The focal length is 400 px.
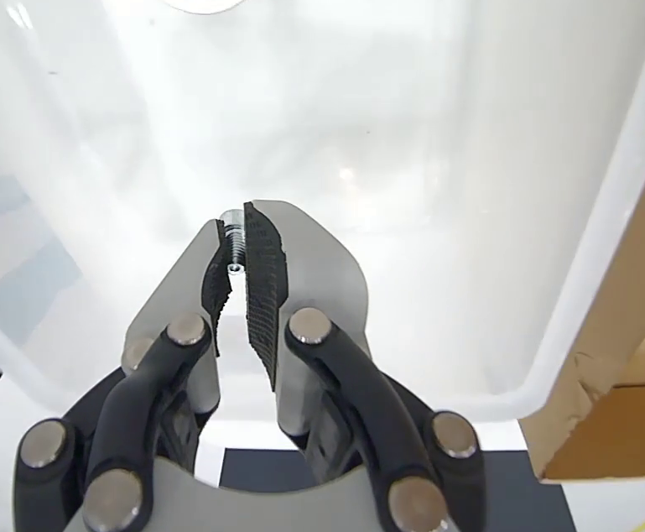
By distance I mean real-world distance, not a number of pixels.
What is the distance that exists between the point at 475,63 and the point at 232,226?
0.117 metres

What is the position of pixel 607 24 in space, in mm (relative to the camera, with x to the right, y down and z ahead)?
(107, -89, 149)

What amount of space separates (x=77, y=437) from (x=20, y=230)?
20.6 centimetres

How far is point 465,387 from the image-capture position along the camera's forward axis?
0.161m

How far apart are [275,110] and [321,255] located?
3.74 inches

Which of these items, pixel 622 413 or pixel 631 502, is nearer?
pixel 622 413

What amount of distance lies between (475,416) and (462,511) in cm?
9.6

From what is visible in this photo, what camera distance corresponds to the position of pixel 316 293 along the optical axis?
0.099 meters

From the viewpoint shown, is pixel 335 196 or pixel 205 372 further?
pixel 335 196

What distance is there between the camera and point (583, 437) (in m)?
0.299

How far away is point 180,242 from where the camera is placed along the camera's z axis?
22.7 centimetres

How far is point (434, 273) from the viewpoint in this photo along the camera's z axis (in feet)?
0.803

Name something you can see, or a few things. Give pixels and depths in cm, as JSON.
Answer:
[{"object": "small threaded bolt", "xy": [231, 237], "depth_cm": 12.3}]

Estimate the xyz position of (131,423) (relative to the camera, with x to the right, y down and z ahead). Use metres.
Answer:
(-0.033, 0.027, 0.067)

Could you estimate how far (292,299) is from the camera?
0.098 m

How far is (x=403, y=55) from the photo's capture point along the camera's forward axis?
15.7 centimetres

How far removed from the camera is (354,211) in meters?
0.211

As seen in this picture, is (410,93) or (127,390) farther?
(410,93)
